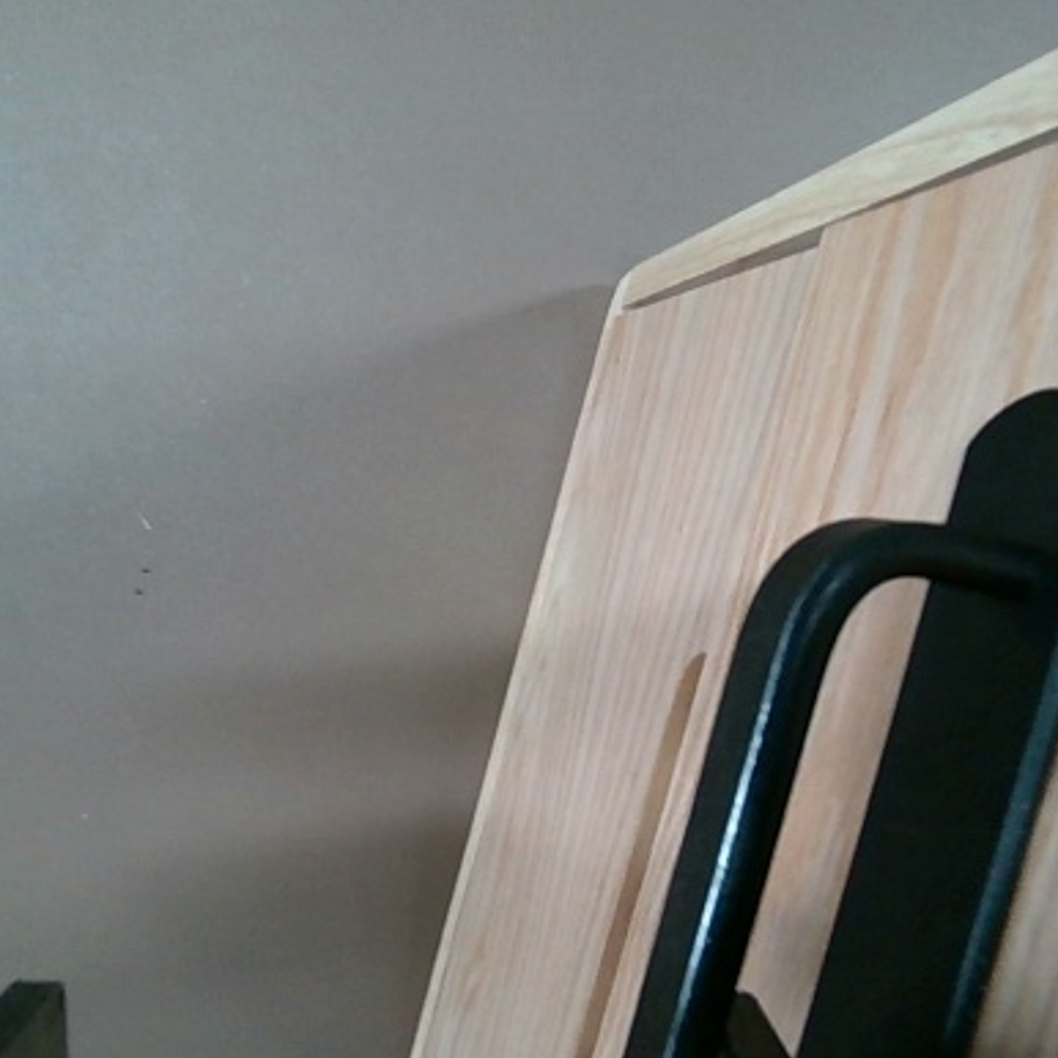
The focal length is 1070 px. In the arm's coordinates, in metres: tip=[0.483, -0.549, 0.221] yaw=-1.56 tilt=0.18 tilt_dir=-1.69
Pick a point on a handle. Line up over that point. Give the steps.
Handle: pixel (1018, 555)
Going straight down, the gripper lands at: (300, 646)
Error right in the picture ~ 0.081 m
Error up in the picture ~ 0.063 m
Picture right, in the arm's axes = (cos(yaw), sin(yaw)) = (cos(-1.56), sin(-1.56)) = (0.011, -1.000)
Picture up, in the arm's axes = (-sin(yaw), cos(yaw)) = (1.000, 0.011)
Move = error right * picture right + error up * picture up = 0.081 * (0.011, -1.000) + 0.063 * (1.000, 0.011) = (0.064, -0.080) m
Target = tip + move = (0.483, -0.549) + (0.064, -0.080) = (0.547, -0.629) m
Length of the move = sqrt(0.064**2 + (-0.080)**2) = 0.102 m
Lined up before the move (within 0.02 m)? 0.102 >= 0.02, so no
